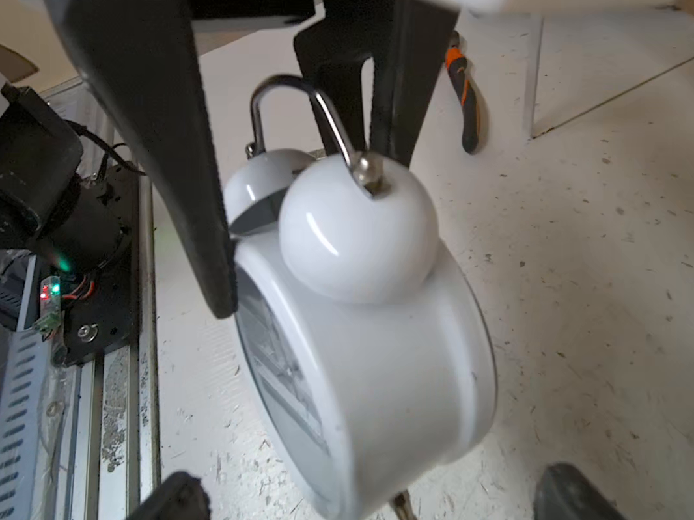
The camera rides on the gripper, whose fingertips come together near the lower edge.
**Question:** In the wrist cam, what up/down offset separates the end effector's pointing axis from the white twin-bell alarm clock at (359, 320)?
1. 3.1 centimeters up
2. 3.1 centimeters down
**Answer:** 1

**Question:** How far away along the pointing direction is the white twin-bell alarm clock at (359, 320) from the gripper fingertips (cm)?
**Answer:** 1.8 centimeters

